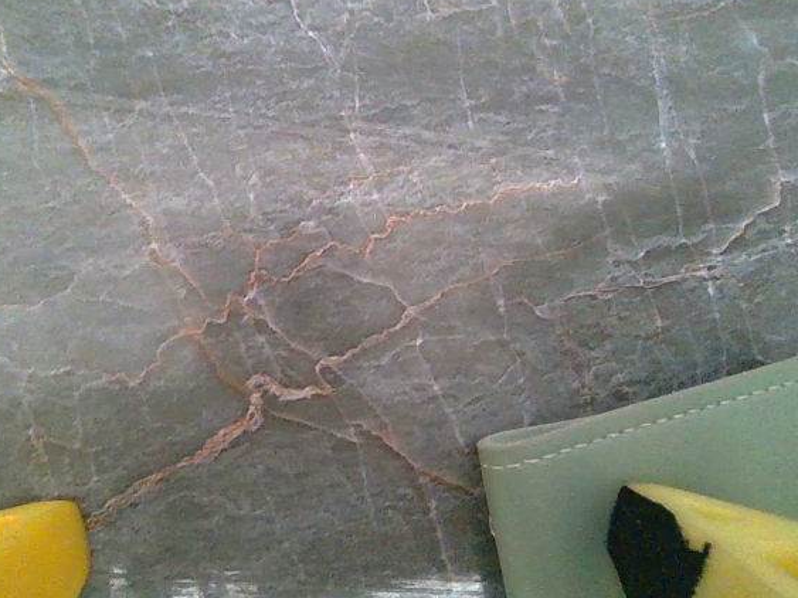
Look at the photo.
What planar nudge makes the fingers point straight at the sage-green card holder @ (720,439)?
right: 0.064 m and up: 0.010 m
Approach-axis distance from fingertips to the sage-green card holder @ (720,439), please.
0.007 m
